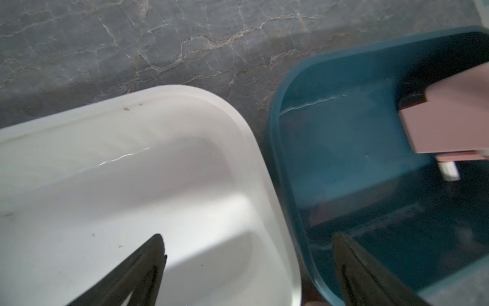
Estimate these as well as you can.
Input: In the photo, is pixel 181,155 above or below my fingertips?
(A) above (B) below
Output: (A) above
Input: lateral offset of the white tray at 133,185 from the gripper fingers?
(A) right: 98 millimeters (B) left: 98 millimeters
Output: (B) left: 98 millimeters
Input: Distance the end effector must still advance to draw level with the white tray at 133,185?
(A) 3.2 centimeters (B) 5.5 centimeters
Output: (B) 5.5 centimeters
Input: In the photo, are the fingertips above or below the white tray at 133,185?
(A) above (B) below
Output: (B) below
